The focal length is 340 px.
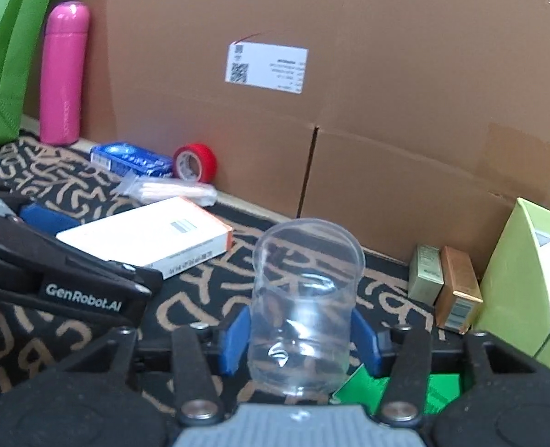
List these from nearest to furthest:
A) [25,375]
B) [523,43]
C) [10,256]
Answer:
[10,256] < [25,375] < [523,43]

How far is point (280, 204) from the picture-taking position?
0.34 meters

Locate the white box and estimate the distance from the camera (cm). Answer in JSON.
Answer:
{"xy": [147, 238], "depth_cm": 22.6}

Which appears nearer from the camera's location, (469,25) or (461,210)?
(469,25)

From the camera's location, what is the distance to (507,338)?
5.77 inches

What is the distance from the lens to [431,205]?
277 millimetres

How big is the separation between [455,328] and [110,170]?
0.38 meters

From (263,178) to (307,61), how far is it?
0.12m

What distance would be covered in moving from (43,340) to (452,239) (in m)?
0.32

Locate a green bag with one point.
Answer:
[0, 36]

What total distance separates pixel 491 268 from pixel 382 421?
23.4 cm

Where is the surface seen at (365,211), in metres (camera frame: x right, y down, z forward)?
(0.082, -0.011, 0.307)

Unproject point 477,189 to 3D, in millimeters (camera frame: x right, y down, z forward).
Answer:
(169, -30, 252)

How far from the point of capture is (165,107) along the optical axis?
1.198 ft

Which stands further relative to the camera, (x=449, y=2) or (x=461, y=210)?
(x=461, y=210)

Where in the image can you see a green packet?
(364, 389)

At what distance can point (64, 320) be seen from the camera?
171 millimetres

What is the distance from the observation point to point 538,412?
43mm

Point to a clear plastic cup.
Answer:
(305, 303)

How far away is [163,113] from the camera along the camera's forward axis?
370 millimetres

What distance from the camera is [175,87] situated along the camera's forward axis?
1.144 ft
